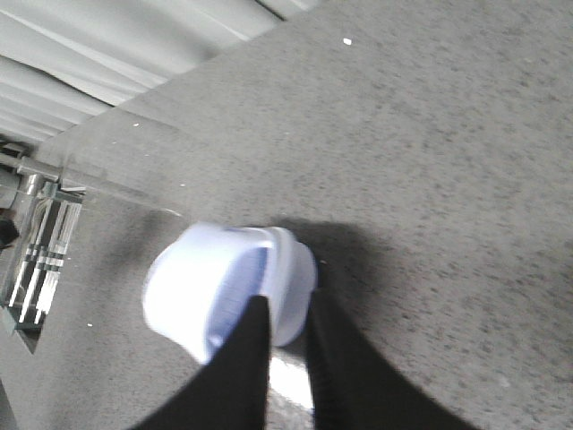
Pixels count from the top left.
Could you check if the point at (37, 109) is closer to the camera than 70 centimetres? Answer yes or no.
No

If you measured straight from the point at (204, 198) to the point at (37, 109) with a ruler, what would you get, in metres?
About 0.868 metres apart.

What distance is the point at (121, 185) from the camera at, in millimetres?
Its depth is about 748 millimetres.

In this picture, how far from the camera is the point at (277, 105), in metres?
It's 0.447 metres away.

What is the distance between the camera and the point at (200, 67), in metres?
Around 0.638 metres.

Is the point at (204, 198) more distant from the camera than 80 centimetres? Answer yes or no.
No

